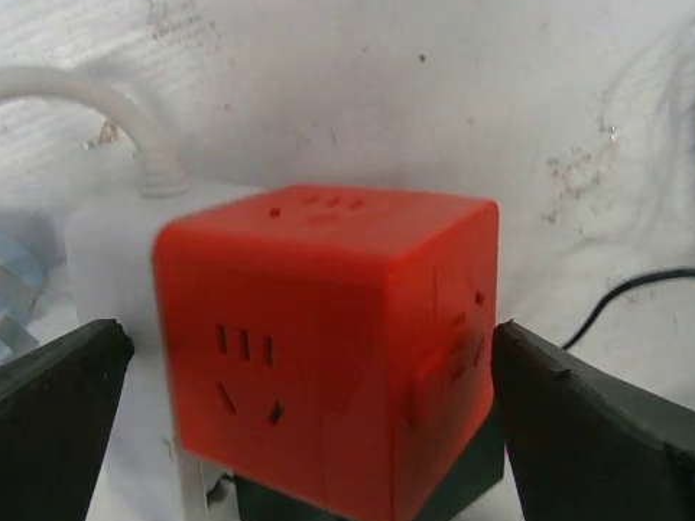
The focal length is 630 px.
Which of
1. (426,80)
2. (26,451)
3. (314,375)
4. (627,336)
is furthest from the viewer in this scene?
(627,336)

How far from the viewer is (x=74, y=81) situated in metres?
0.174

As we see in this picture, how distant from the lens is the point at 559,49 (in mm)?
198

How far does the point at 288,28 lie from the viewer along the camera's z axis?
0.182m

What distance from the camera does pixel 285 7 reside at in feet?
0.590

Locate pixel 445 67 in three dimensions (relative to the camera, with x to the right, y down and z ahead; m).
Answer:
(0.030, -0.059, 0.193)

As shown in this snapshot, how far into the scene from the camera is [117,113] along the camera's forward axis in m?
0.178

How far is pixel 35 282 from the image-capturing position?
181 millimetres

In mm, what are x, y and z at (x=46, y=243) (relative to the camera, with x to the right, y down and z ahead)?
(-93, -5, 188)

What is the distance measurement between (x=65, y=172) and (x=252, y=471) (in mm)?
106

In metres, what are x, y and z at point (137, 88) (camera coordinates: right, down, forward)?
(-0.061, -0.050, 0.180)

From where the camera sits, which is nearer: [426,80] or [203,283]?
[203,283]

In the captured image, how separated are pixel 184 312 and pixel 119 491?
70 mm

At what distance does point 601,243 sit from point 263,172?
0.395ft

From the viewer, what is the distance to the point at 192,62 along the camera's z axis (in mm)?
180

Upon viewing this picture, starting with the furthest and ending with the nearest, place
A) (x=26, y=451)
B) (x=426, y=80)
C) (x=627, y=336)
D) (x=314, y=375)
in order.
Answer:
(x=627, y=336)
(x=426, y=80)
(x=314, y=375)
(x=26, y=451)

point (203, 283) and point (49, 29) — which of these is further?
point (49, 29)

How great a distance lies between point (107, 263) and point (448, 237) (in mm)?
80

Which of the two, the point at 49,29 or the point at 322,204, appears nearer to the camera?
the point at 322,204

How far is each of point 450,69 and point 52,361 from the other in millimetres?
141

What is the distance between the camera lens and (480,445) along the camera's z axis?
181mm

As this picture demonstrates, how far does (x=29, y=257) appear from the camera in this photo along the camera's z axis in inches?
6.99
